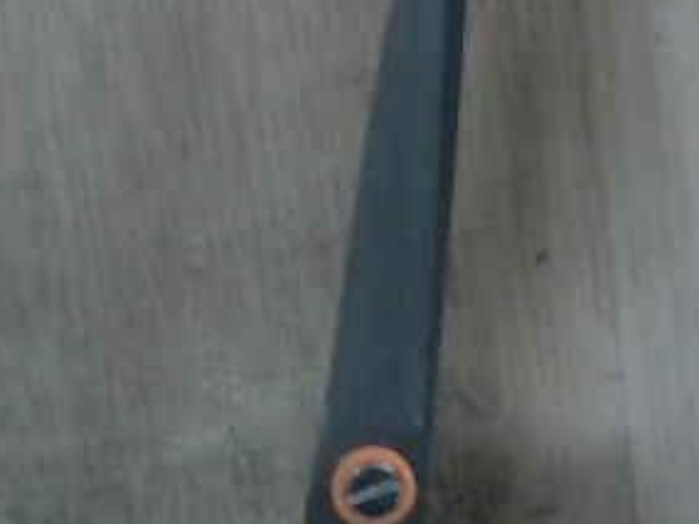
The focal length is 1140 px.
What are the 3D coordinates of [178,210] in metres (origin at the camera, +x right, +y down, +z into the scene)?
(-0.026, -0.008, 0.171)

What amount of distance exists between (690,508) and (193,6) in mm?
103

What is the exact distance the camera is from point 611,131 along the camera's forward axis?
0.176m

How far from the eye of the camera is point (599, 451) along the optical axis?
188mm

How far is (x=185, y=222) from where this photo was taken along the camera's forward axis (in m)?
0.171

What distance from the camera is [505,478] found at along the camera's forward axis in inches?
7.36

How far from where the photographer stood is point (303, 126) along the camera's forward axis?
0.565 ft

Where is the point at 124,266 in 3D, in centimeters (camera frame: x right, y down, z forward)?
(-3.4, 0.1, 17.1)

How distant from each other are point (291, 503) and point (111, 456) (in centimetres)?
2.9

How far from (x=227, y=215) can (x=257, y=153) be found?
0.010 meters

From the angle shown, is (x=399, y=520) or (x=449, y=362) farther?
(x=449, y=362)

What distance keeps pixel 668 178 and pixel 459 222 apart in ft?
0.108

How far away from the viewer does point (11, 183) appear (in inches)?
6.53

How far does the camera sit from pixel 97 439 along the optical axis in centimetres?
17.4

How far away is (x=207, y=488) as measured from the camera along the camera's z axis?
0.178 metres

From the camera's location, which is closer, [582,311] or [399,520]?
[399,520]

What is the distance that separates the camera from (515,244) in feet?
0.594

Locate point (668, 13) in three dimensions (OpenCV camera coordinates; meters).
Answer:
(0.042, -0.033, 0.154)

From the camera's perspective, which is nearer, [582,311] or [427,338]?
[427,338]

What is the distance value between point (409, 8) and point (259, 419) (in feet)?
0.233

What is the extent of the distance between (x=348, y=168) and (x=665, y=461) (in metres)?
0.065
